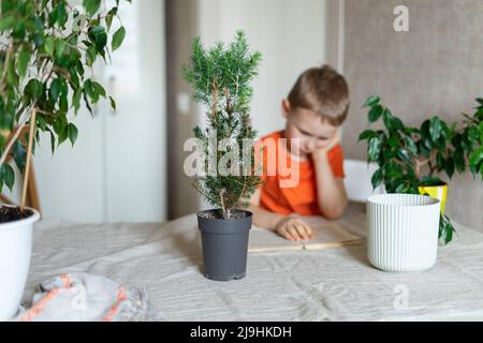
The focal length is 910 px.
The image puts the young boy at a depth of 2.45 metres.
From the look of it, the potted conifer tree at [229, 155] is 1.70 metres from the camera.
The segment joining the potted conifer tree at [229, 155] and the young boy at [306, 155] has a length of 0.78 metres.
From where the picture was taken, the black plastic flower pot is about 1.71 metres away.
Seen from the camera, of the white ribbed planter at [403, 232] and the spot at [64, 157] the further one is the spot at [64, 157].
Looking through the camera, the spot at [439, 191] is about 2.07 metres away.
Looking at the spot at [330, 78] and the spot at [258, 1], the one further back is the spot at [258, 1].
